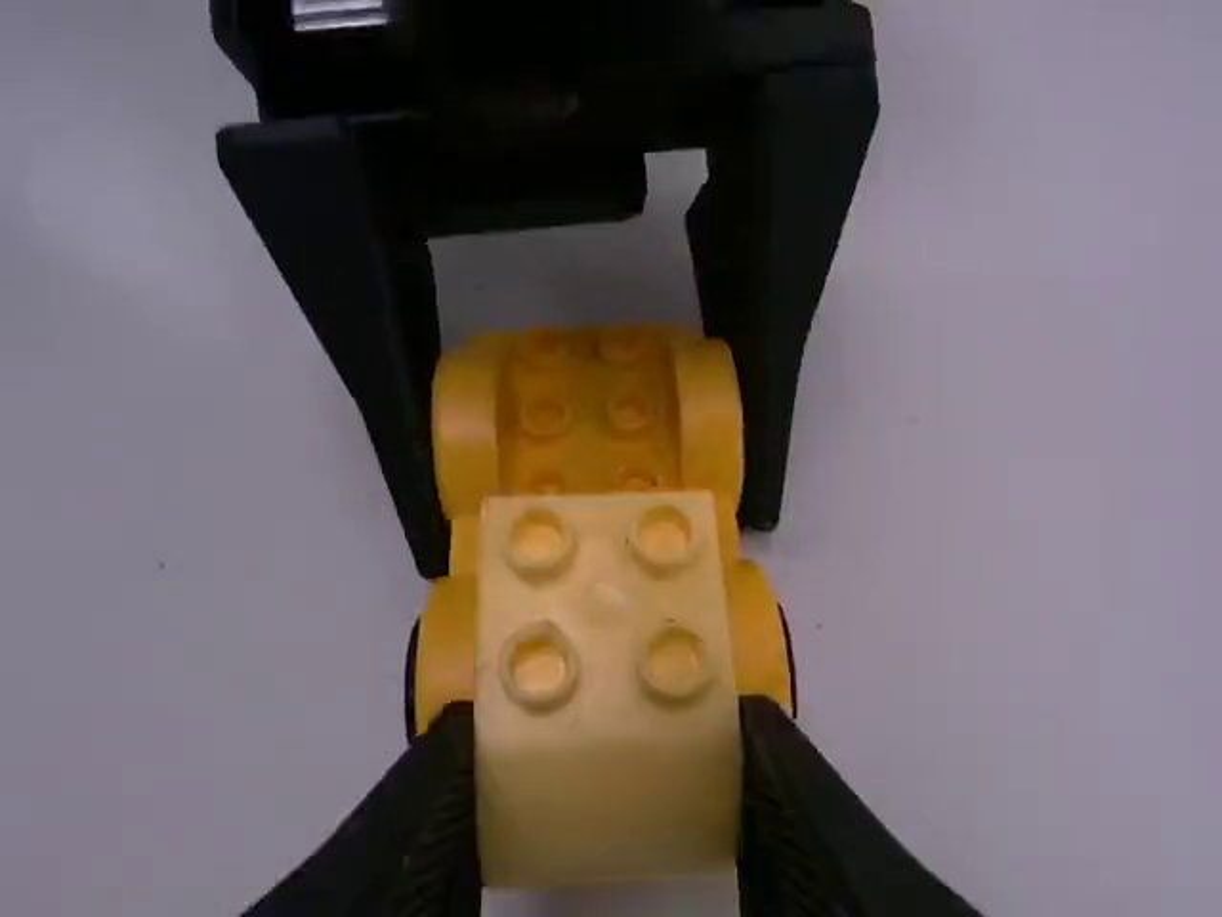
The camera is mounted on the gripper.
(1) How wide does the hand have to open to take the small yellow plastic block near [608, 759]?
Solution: 3.1 cm
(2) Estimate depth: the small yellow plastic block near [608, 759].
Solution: 8.8 cm
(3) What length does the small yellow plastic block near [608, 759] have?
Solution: 4.8 cm
